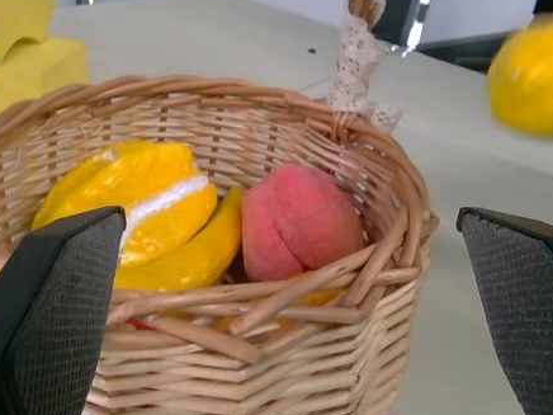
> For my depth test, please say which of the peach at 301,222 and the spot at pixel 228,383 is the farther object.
peach at 301,222
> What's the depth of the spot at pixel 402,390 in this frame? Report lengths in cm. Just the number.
24.5
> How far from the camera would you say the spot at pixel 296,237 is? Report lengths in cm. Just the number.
23.2
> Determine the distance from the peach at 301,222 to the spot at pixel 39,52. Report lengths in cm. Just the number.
31.4
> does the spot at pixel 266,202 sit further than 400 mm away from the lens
No.
